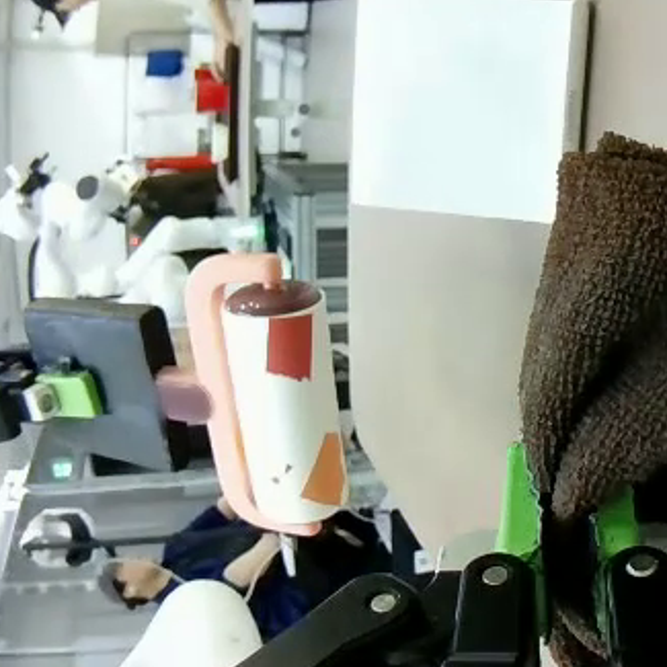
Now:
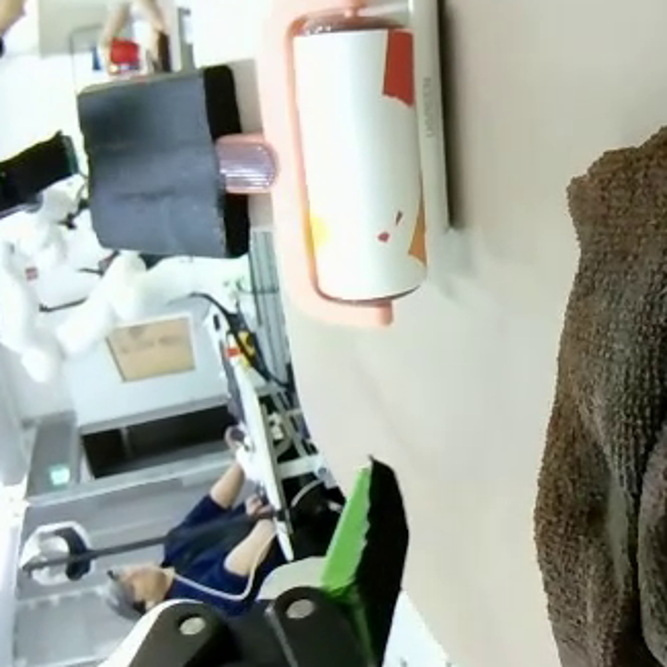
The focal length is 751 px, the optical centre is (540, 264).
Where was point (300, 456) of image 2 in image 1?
hidden
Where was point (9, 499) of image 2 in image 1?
[9, 484]
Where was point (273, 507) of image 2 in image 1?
hidden
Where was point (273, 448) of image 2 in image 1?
hidden
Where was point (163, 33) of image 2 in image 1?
[232, 44]
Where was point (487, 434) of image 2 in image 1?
hidden
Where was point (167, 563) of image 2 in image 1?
[166, 564]
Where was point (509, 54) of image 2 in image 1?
[656, 75]
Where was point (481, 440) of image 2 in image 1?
hidden
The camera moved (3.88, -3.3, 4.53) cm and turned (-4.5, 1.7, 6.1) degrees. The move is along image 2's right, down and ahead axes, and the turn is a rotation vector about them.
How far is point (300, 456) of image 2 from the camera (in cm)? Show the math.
In image 1: hidden, so can't triangulate
Depth by eye ≈ 217.0 cm
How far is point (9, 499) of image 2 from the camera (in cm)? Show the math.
In image 1: (9, 484)
Lens distortion: too large to triangulate
Depth by eye ≈ 407.0 cm
